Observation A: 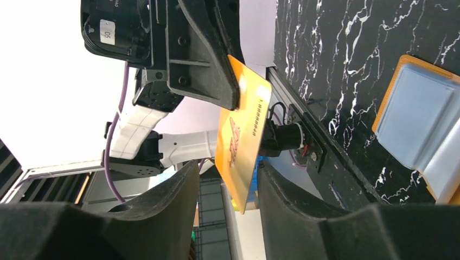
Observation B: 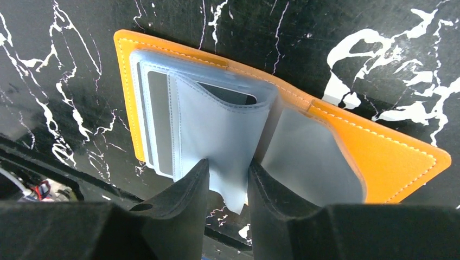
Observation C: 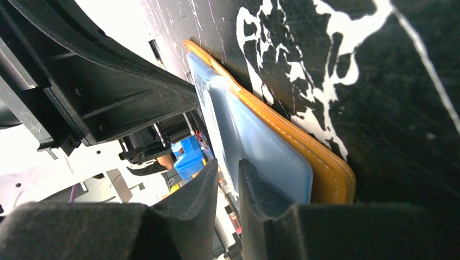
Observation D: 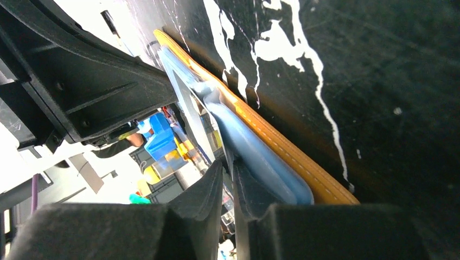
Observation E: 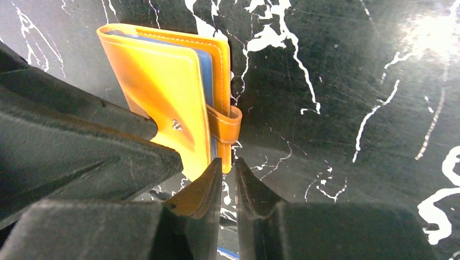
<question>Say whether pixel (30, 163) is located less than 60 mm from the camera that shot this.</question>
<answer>no</answer>
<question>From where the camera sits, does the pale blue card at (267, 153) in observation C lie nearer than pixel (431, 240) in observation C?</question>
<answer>no</answer>
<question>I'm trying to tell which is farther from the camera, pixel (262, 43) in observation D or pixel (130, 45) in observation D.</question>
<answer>Pixel (130, 45) in observation D lies farther out.</answer>
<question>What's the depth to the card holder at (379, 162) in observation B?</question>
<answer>Somewhere near 114 mm.</answer>
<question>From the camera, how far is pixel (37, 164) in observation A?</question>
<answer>About 867 mm from the camera.</answer>
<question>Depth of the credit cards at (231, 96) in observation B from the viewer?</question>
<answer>Somewhere near 107 mm.</answer>
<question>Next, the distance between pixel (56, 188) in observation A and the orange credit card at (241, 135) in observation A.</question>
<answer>Around 3440 mm, point to point.</answer>
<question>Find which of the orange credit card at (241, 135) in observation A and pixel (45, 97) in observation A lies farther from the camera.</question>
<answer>Probably pixel (45, 97) in observation A.</answer>
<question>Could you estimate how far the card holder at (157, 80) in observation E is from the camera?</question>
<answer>Approximately 124 mm.</answer>
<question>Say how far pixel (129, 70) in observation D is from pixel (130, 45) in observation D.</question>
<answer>I get 355 mm.</answer>
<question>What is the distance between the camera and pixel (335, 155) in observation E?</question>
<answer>It's roughly 140 mm from the lens.</answer>
